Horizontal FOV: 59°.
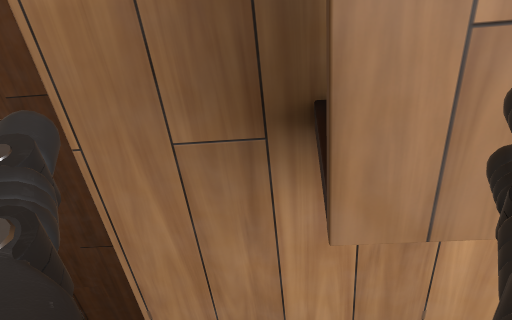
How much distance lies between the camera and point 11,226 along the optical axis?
3.59 inches

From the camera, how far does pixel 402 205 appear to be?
28.2 centimetres

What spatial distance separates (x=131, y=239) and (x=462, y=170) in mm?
373

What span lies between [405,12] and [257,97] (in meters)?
0.20

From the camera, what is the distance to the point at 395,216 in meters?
0.29

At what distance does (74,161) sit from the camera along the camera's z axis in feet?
4.77

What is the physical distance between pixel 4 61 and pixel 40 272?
1.36 m

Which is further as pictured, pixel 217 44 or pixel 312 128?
pixel 312 128

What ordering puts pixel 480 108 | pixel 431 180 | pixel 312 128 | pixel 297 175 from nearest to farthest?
pixel 480 108, pixel 431 180, pixel 312 128, pixel 297 175

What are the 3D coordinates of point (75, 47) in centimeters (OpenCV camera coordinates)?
(-14.9, -9.3, 37.2)

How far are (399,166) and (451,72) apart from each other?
62mm

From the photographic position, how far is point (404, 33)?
0.21 meters

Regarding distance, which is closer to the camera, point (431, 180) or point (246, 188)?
point (431, 180)

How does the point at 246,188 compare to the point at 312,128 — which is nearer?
the point at 312,128

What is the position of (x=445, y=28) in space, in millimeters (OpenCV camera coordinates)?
(89, -62, 212)

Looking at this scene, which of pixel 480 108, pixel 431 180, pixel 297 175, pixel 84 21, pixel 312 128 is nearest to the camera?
pixel 480 108

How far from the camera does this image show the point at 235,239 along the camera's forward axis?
0.51 m

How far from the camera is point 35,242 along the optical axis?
89 millimetres

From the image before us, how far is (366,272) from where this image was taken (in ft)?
1.76

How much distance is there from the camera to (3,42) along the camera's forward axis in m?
1.21

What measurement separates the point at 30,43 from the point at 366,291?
0.45 m

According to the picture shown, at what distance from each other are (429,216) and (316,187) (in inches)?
7.00

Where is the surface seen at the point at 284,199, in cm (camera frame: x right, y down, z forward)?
(3.0, 4.1, 46.9)
